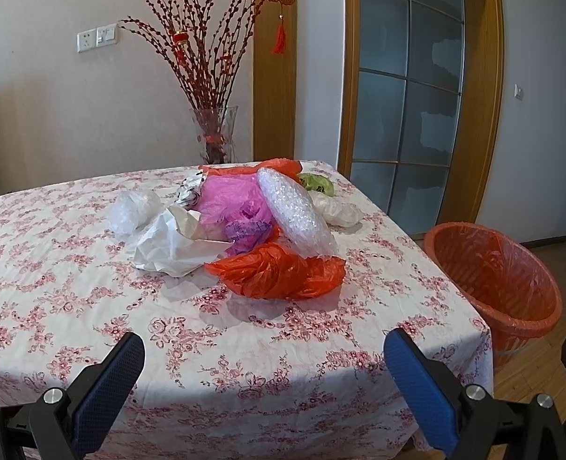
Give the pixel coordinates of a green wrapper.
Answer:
(317, 182)

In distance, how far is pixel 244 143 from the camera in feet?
3.577

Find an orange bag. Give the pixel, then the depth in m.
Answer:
(276, 274), 0.258 m

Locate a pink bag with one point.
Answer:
(230,201)

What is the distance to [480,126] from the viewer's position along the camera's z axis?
136.1 centimetres

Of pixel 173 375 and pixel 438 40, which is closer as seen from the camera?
pixel 173 375

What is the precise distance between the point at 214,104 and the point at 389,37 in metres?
1.169

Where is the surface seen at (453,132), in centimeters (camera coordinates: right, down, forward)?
(112.6, -65.4, 158.6)

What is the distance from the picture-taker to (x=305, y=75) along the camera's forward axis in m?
1.009

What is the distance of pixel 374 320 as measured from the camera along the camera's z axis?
26.3 centimetres

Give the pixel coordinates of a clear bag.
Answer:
[132,213]

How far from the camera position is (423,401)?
0.071m

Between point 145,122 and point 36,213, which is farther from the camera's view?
point 145,122

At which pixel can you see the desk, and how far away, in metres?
(31, 284), 0.261 metres

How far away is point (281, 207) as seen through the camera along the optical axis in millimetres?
307

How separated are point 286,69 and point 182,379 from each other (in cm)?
106.4

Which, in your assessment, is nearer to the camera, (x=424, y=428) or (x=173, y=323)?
(x=424, y=428)

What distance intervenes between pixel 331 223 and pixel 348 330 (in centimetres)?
19.9

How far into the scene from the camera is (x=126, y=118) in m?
0.939

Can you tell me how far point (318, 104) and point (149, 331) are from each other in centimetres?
107.0

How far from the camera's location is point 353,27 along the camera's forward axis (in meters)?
0.919

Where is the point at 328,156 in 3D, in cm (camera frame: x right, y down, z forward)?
(19.3, -31.4, 119.4)
